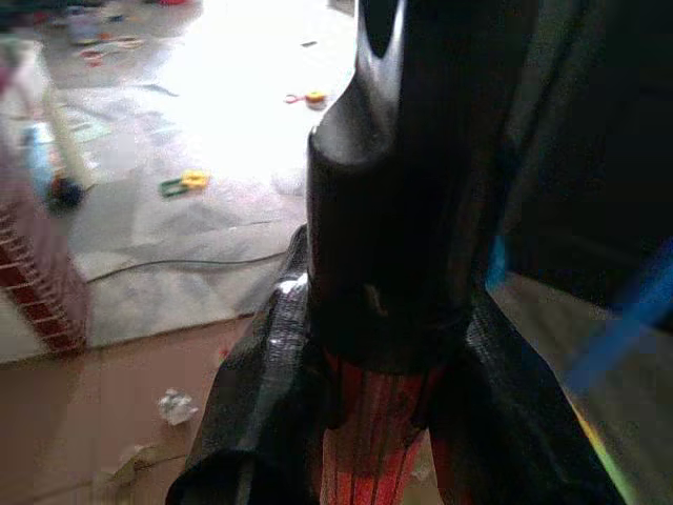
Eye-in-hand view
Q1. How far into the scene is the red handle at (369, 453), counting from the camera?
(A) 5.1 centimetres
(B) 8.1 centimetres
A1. B

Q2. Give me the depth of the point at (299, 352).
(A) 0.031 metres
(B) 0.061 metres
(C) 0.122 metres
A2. B

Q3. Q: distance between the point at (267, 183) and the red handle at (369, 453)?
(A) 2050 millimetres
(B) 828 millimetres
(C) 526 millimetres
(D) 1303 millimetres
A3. D

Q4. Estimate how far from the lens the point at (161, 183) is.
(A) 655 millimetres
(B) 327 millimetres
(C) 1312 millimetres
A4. C

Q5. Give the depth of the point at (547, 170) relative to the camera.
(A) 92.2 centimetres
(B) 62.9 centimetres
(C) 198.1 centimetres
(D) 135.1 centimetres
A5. A

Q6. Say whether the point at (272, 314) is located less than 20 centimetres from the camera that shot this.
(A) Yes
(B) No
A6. A

